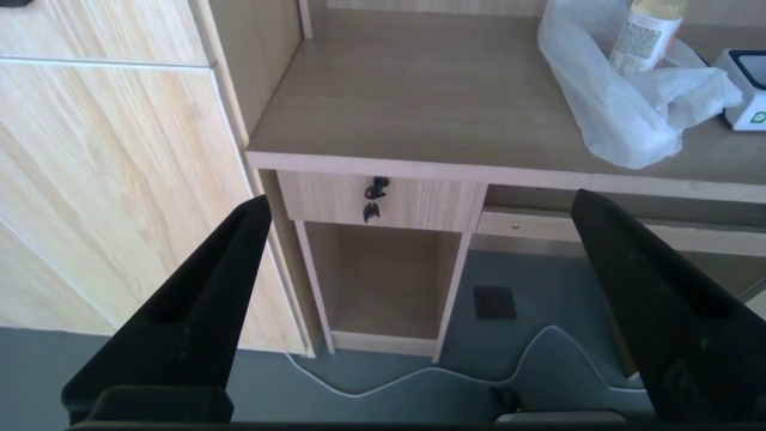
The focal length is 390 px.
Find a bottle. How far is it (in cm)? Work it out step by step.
Position in the image: (643, 29)
Endpoints: (624, 24), (667, 42)
Apparent size = √((667 − 624)² + (42 − 24)²) = 47 px
Physical size ≈ 5.9 cm
Distance = focal length × physical size ÷ apparent size = 390 × 5.9 ÷ 47 = 49.0 cm
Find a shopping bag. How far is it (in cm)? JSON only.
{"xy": [611, 110], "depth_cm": 47.7}
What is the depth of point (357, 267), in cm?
107.3
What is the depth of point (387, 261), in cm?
108.6
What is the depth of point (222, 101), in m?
0.451
